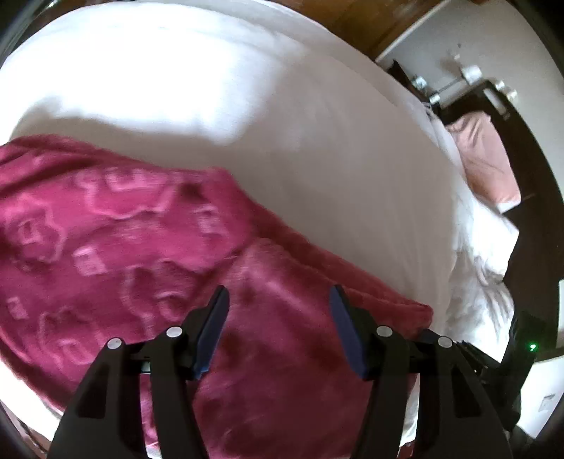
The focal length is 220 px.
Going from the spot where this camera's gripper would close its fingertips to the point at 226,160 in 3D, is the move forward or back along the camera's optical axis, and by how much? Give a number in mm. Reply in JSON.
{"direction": "forward", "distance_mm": 100}

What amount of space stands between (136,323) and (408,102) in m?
1.601

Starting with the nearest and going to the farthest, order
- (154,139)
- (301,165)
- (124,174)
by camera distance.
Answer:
1. (124,174)
2. (154,139)
3. (301,165)

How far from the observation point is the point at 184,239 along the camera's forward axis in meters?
0.151

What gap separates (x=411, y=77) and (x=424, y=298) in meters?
1.994

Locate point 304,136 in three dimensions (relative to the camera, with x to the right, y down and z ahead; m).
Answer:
(0.034, -0.141, 0.288)

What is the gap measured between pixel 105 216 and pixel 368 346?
0.643ft

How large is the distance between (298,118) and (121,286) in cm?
30.4

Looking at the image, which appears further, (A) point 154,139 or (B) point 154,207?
(A) point 154,139

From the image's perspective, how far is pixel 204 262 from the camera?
0.158 m

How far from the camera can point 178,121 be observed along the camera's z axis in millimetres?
218

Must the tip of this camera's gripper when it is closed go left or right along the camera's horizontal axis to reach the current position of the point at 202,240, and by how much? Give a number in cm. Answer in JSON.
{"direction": "left", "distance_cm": 5.8}

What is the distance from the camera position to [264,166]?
0.824 feet

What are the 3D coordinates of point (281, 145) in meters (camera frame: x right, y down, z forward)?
(0.000, -0.117, 0.268)

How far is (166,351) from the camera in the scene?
0.198 feet

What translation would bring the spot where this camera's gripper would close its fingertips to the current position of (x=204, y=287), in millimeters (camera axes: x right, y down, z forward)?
(-58, 5, 23)

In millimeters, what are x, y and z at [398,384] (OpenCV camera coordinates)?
(35, 45, 47)

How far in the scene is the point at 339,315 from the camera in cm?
10.0

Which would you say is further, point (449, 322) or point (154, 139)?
point (449, 322)

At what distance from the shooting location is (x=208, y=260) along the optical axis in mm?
159

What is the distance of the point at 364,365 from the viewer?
63mm

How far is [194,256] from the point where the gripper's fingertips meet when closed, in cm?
7.3

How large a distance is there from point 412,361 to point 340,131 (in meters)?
0.348

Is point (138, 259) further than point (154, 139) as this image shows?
No

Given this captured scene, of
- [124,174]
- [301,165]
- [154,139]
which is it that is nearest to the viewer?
[124,174]

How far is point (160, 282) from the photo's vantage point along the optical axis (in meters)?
0.145

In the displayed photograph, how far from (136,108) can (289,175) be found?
0.224m
